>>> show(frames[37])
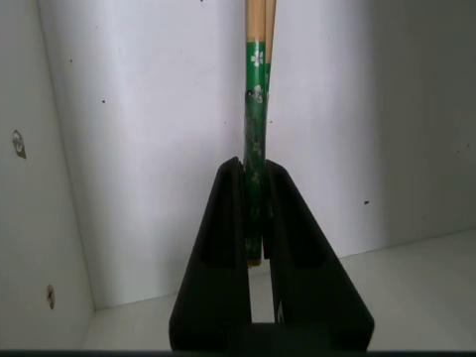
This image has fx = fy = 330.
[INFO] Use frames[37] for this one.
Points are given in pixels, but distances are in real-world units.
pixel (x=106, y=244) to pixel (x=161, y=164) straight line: 6 cm.
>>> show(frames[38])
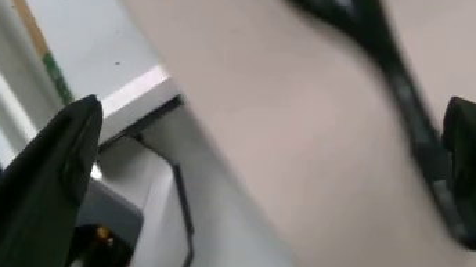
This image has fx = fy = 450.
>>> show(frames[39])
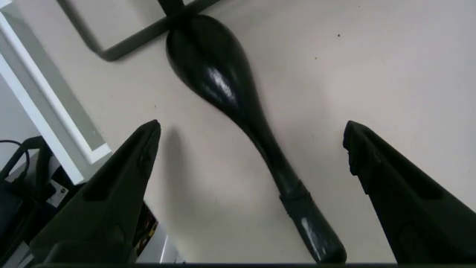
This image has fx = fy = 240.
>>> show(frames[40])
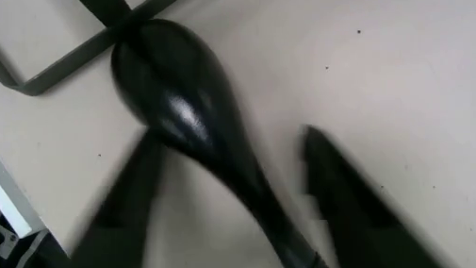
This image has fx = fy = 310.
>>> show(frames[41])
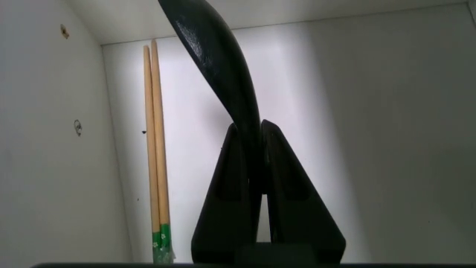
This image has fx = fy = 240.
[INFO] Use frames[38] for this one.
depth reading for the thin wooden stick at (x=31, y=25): 59 cm.
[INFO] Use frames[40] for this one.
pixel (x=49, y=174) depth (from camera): 12 cm.
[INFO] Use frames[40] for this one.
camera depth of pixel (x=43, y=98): 12 cm.
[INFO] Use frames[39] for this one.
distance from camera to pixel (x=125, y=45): 13 cm.
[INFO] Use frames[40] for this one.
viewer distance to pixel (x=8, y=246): 64 cm.
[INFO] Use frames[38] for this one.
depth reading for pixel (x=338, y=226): 19 cm.
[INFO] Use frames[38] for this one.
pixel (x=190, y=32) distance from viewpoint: 19 cm.
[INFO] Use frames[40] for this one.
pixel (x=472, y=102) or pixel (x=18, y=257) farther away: Pixel (x=18, y=257).
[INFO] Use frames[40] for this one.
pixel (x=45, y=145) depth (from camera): 12 cm.
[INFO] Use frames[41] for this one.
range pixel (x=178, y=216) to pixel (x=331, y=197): 12 cm.
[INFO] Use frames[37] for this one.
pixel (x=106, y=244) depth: 20 cm.
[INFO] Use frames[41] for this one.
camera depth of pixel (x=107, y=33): 20 cm.
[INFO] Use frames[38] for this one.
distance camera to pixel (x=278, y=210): 19 cm.
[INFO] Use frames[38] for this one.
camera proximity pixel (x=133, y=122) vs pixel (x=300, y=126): Pixel (x=300, y=126).
